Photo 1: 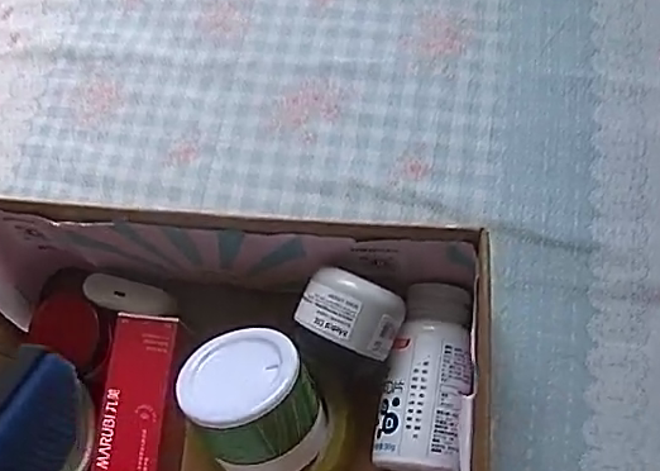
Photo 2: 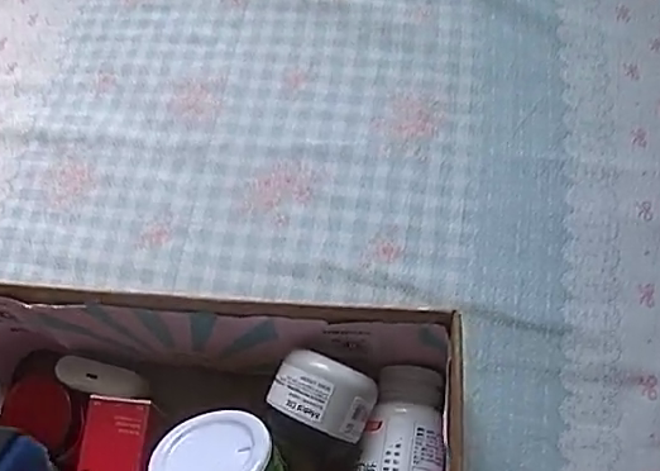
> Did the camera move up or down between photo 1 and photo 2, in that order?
Up
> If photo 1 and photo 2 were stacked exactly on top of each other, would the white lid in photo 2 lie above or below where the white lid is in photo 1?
Below
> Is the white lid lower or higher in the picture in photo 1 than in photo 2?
Higher
